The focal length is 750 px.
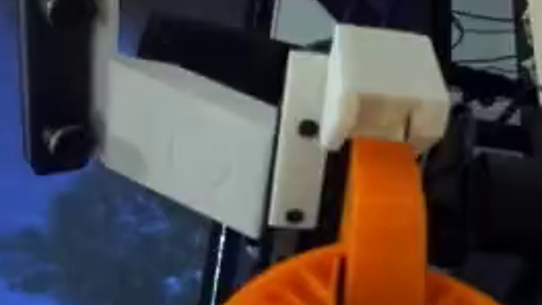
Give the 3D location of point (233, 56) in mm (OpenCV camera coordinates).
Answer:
(-17, -45, 366)

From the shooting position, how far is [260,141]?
1.025 ft

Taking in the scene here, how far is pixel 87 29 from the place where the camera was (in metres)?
0.344

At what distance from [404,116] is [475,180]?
227 millimetres

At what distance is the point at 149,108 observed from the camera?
34.0 centimetres

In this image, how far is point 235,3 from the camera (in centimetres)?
307.6

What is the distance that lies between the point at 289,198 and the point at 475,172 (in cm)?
18.5

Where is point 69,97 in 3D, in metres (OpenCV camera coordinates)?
(-0.089, -0.024, 0.354)

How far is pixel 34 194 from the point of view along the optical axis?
2.514m

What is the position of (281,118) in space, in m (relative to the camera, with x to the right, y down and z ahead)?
(0.004, -0.013, 0.295)

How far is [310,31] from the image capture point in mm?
2668

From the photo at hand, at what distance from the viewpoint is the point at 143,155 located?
0.349 m

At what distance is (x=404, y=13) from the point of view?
1.024 m

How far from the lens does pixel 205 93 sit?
1.083 feet
